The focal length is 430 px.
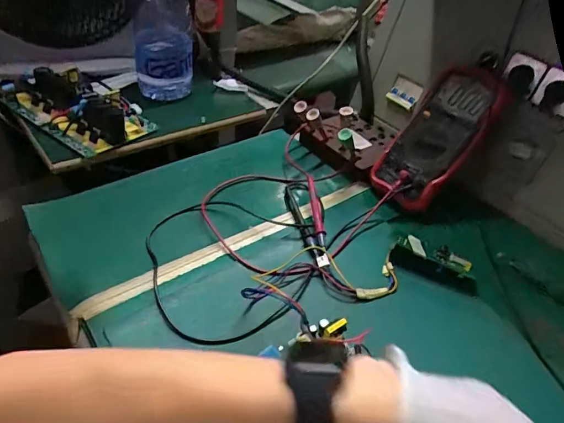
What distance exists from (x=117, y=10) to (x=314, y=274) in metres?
0.604

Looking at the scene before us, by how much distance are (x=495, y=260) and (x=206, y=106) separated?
0.609m

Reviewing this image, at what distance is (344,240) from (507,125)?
262 millimetres

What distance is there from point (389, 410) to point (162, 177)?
1.515 feet

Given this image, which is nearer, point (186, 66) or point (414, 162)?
point (414, 162)

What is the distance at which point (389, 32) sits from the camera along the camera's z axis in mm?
689

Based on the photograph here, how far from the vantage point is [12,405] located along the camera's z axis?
0.796 feet

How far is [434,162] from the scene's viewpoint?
0.580 metres

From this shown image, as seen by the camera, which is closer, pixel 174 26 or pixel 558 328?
pixel 558 328

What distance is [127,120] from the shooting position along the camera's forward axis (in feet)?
2.473

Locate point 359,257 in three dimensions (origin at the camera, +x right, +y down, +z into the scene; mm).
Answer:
(96, 58, 541)

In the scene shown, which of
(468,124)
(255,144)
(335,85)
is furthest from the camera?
(335,85)

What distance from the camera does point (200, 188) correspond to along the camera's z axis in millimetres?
605

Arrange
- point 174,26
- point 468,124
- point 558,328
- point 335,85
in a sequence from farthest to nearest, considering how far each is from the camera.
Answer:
point 335,85 > point 174,26 > point 468,124 > point 558,328

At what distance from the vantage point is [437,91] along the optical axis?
60.2 cm

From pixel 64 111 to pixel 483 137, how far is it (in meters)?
0.645

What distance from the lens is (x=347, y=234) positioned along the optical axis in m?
0.559

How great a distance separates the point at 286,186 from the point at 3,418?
1.432ft

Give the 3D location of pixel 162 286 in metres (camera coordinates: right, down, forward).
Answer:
(-0.131, 0.082, 0.472)

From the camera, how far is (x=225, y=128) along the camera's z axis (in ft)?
2.661

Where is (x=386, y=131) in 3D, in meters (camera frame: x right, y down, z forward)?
(0.182, -0.140, 0.757)

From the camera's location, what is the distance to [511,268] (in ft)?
1.715

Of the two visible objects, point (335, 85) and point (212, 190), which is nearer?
point (212, 190)
